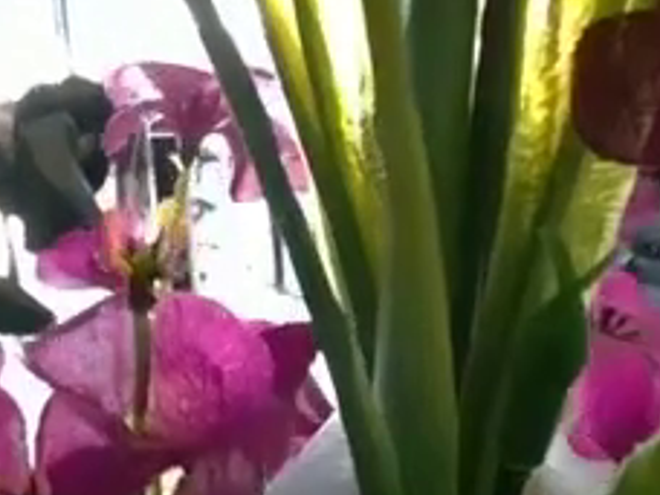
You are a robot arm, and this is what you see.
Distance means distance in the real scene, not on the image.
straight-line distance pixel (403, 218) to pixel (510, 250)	1.0 centimetres.
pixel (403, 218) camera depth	8.4 centimetres.
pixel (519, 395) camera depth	8.5 centimetres.
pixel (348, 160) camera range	8.6 centimetres.
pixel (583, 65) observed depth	8.5 centimetres.
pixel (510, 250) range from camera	8.5 centimetres.
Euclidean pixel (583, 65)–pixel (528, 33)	0.6 centimetres.
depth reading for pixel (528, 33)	8.5 centimetres.
